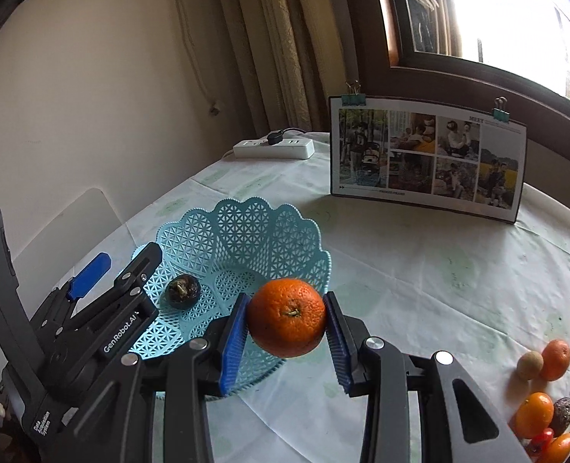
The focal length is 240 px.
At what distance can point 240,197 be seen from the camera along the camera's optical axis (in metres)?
0.375

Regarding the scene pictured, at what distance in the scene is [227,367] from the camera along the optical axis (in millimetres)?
67

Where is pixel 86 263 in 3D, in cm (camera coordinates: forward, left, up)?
(33.2, 38.2, -5.7)

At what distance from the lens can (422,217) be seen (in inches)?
10.47

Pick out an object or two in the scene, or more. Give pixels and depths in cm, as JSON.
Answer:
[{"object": "round orange", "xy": [287, 316], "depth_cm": 9.4}, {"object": "light-blue lattice plastic basket", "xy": [288, 231], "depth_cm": 23.3}]

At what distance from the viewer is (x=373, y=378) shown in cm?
5.9

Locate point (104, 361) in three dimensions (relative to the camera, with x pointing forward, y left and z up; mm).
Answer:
(78, 91, -64)

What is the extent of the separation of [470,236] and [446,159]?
0.336ft

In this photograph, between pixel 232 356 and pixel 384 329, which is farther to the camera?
pixel 384 329

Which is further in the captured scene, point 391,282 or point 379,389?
point 391,282

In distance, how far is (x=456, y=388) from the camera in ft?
0.150

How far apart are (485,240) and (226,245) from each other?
318mm

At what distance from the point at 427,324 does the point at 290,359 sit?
120mm

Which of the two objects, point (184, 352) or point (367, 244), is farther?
point (367, 244)

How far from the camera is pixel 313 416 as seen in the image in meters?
0.131

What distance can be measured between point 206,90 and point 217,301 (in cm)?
75.2

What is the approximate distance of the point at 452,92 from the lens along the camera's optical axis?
1.463ft

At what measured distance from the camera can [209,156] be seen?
79.5 centimetres
